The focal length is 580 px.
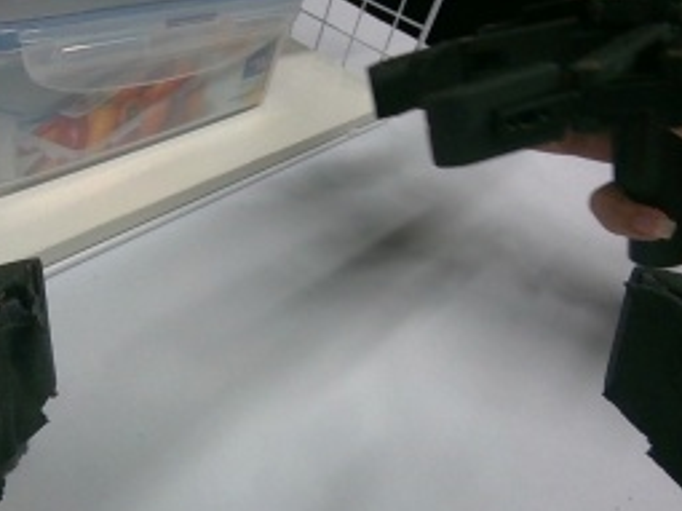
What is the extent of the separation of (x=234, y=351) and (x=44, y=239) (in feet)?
0.266

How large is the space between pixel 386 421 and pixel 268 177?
0.483ft

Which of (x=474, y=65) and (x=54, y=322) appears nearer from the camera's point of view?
(x=54, y=322)

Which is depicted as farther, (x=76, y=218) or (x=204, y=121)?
(x=204, y=121)

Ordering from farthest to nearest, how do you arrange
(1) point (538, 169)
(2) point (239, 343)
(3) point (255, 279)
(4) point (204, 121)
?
1. (1) point (538, 169)
2. (4) point (204, 121)
3. (3) point (255, 279)
4. (2) point (239, 343)

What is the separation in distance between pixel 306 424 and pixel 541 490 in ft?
0.289

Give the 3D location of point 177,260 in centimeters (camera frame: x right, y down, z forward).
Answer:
(-6.8, 0.2, 23.6)

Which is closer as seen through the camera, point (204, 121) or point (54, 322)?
point (54, 322)

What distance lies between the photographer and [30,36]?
0.571 ft

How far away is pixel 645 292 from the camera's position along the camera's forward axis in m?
0.086

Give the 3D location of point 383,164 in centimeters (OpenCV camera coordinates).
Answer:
(2.5, -5.5, 35.8)

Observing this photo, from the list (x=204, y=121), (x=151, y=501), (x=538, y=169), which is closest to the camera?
(x=151, y=501)

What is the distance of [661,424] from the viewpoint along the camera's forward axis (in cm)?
8.4

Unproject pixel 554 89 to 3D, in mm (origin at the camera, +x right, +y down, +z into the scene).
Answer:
(63, -49, 181)

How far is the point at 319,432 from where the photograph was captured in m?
0.198

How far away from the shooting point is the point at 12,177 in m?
0.208

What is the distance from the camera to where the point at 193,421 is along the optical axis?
0.602 feet

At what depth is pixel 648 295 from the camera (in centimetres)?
8.6

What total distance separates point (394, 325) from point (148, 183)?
0.124 metres

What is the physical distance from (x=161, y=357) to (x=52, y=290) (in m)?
0.048

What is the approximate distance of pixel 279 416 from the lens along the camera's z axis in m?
0.197

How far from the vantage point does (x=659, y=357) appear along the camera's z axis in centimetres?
8.4
